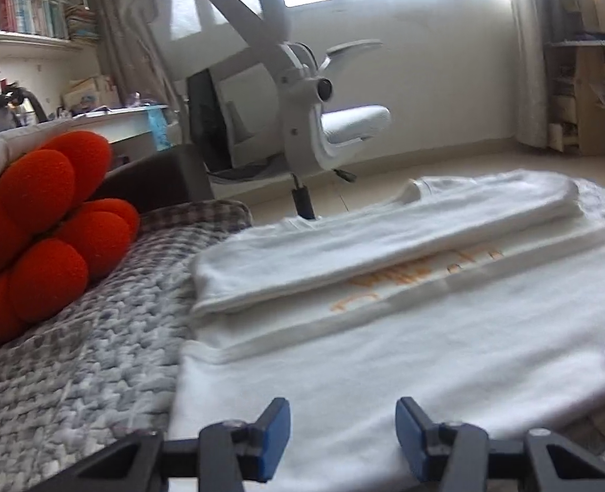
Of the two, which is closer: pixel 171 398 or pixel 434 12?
pixel 171 398

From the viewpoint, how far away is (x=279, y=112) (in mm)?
844

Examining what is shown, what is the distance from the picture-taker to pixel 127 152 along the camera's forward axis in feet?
6.312

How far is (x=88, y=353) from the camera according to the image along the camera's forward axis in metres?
0.321

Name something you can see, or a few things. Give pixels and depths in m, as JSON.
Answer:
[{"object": "red cushion", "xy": [34, 237], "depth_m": 0.510}, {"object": "bed", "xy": [81, 343], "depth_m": 0.360}, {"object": "office chair", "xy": [313, 116], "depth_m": 0.825}]

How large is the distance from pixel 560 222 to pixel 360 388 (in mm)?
244

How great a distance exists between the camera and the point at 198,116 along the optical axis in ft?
2.995

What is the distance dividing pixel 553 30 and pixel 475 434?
8.934ft

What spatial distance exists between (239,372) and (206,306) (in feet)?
0.249

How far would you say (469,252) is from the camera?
0.291 metres

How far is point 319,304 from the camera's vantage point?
279mm

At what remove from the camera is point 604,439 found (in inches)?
4.65

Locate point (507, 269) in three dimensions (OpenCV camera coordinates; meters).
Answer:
(0.139, 0.012, 0.242)

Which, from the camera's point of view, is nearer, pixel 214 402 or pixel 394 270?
pixel 214 402

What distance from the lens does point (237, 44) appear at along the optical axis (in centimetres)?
81.0

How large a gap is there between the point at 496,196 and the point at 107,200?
620 mm

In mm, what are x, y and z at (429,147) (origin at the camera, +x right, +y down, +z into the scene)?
(755, -620, 2265)

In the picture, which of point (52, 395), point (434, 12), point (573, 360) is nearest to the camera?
point (573, 360)
